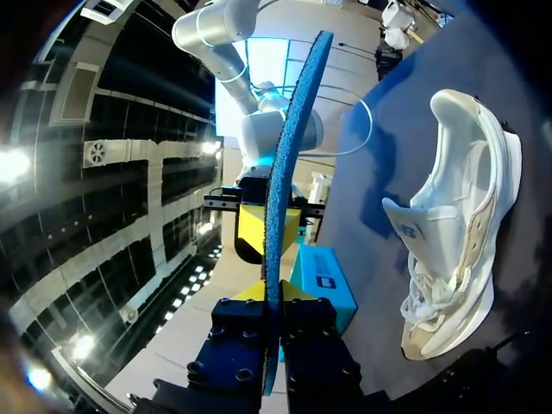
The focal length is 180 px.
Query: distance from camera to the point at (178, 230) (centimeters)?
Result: About 482.1 cm from the camera.
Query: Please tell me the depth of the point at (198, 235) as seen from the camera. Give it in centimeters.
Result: The point at (198, 235) sits about 582.1 cm away.
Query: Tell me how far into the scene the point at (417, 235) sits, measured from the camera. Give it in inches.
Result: Somewhere near 3.5 in.
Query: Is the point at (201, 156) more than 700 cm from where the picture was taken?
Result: no
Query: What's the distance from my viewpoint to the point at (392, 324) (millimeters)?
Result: Somewhere near 225 mm.
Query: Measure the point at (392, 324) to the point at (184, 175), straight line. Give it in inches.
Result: Somewhere around 207.5 in.
